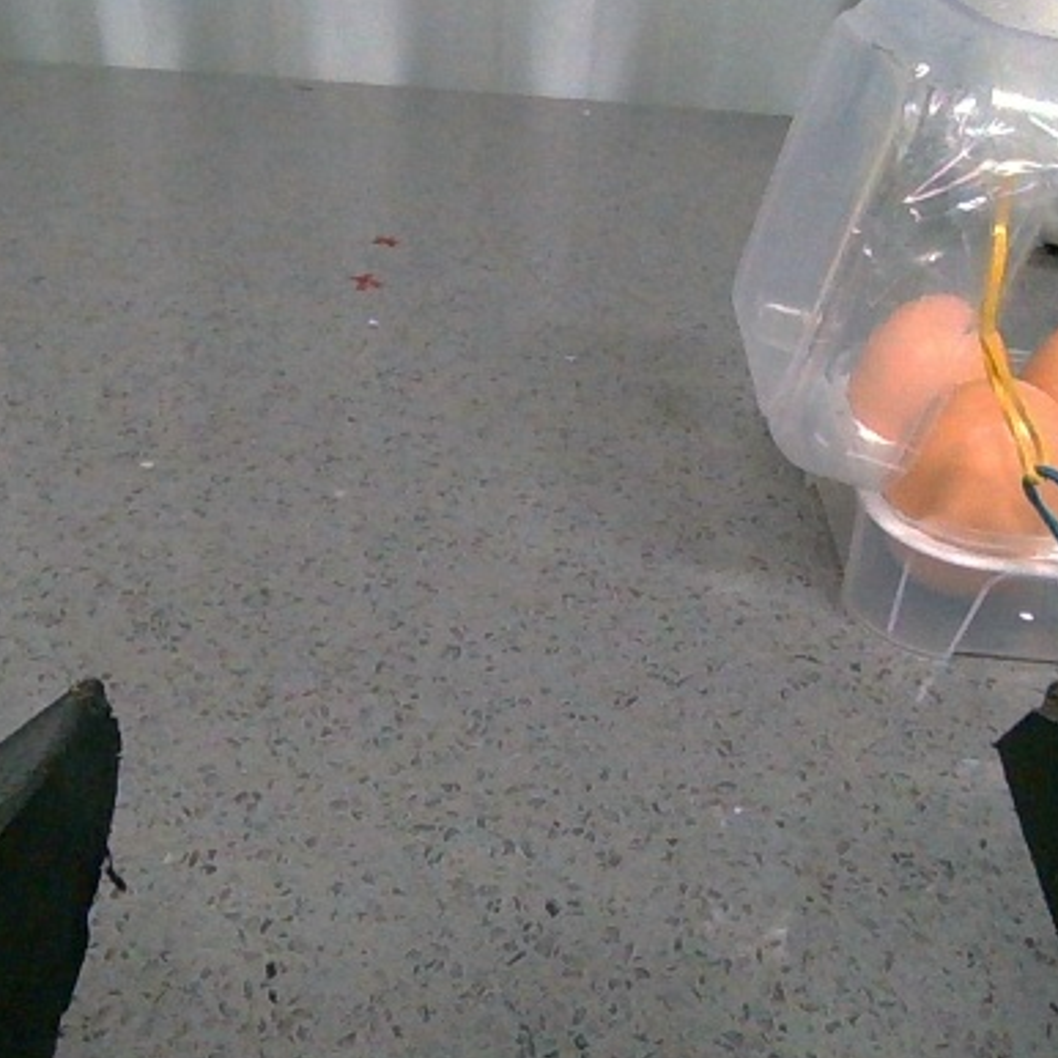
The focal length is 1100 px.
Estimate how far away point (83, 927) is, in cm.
9.4
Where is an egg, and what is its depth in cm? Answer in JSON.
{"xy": [919, 352], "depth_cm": 22.5}
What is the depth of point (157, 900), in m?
0.195
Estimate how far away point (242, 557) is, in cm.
28.0
